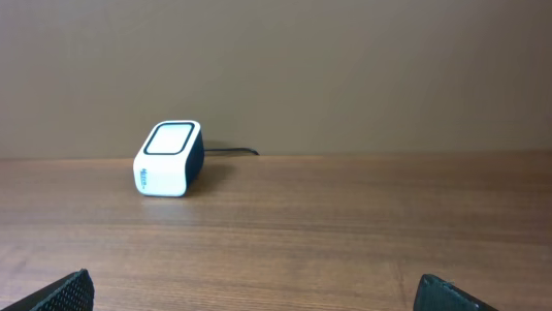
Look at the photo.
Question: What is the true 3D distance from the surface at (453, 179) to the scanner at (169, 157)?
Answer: 42.8 centimeters

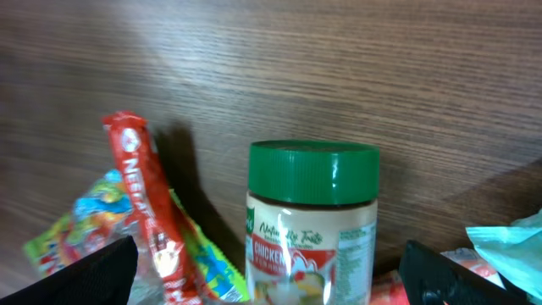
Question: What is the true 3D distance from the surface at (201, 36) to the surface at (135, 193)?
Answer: 11.6 centimeters

